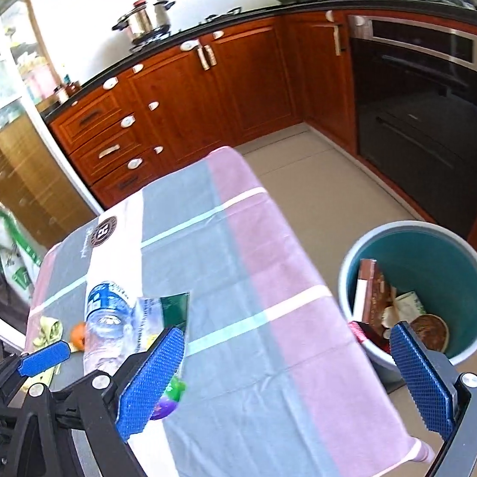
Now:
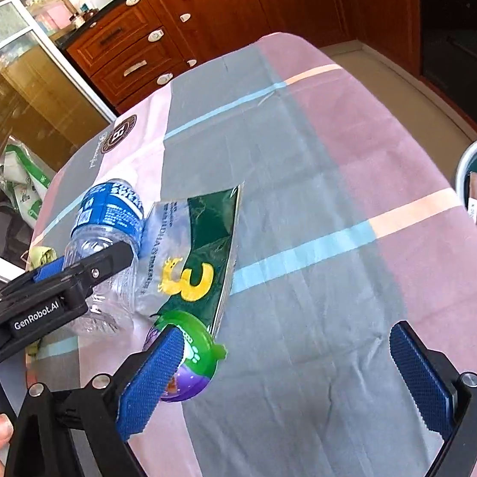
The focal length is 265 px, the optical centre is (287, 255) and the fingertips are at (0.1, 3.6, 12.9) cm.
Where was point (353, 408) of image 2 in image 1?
[257, 415]
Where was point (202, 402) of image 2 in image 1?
[174, 417]
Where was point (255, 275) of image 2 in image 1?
[202, 344]
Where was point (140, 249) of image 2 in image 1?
[131, 325]
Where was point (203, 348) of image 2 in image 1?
[174, 384]
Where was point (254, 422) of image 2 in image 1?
[204, 427]
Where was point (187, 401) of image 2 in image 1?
[165, 418]
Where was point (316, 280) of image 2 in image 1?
[234, 345]
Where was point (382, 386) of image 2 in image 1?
[272, 402]
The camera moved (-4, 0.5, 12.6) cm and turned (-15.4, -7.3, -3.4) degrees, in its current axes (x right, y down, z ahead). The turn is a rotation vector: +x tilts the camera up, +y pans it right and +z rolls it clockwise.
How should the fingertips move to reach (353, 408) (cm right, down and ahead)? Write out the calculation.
In image 1: (257, 415)
Lens distortion: too large to triangulate
Estimated depth ≈ 12.0 cm
Right of the camera ≈ 3.5 cm
Down from the camera ≈ 8.1 cm
Offset = (right, down, depth) - fingertips = (3.5, 8.1, 12.0) - (0.1, 3.6, 12.9) = (3.4, 4.5, -0.9) cm
Between the fingers? no
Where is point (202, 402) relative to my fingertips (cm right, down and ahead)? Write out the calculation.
In image 1: (174, 417)
Lens distortion: too large to triangulate
Estimated depth ≈ 13.6 cm
Right of the camera ≈ -5.1 cm
Down from the camera ≈ 8.9 cm
Offset = (right, down, depth) - fingertips = (-5.1, 8.9, 13.6) - (0.1, 3.6, 12.9) = (-5.2, 5.3, 0.7) cm
Between the fingers? no
